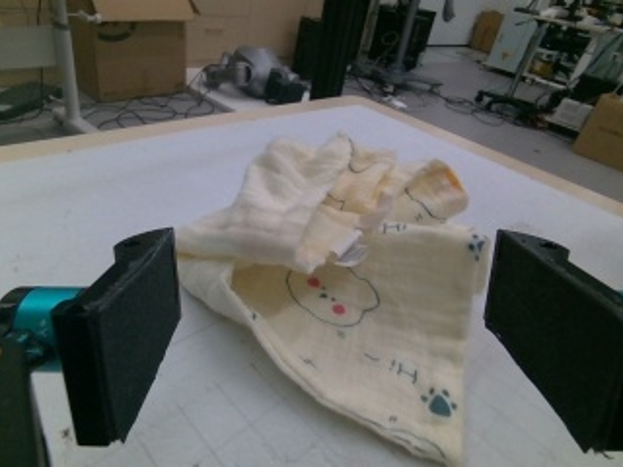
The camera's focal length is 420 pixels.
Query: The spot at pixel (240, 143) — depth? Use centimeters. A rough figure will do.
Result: about 42 centimeters
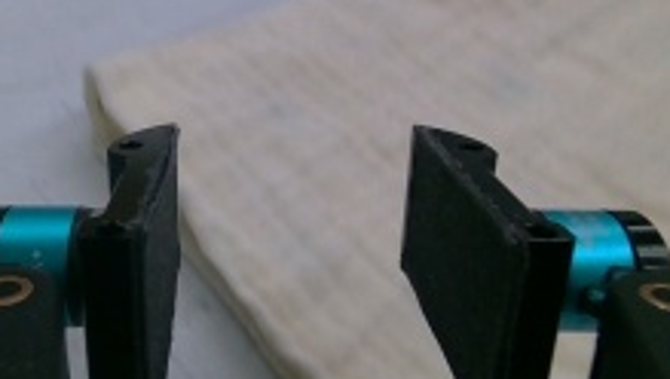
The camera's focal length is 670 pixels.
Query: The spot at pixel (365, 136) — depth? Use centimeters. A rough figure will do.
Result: about 20 centimeters
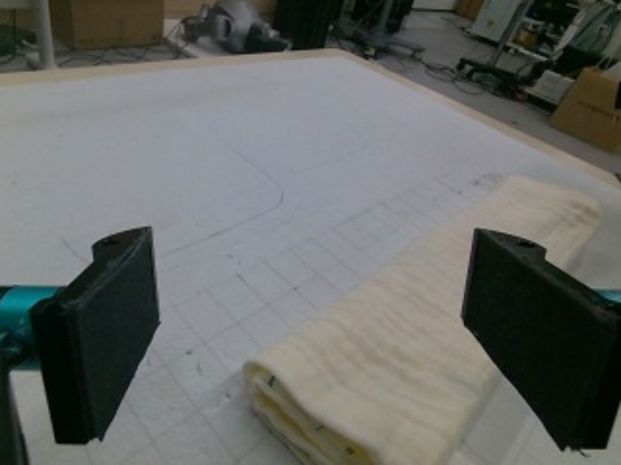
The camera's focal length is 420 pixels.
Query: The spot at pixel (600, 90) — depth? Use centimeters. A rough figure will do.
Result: about 261 centimeters
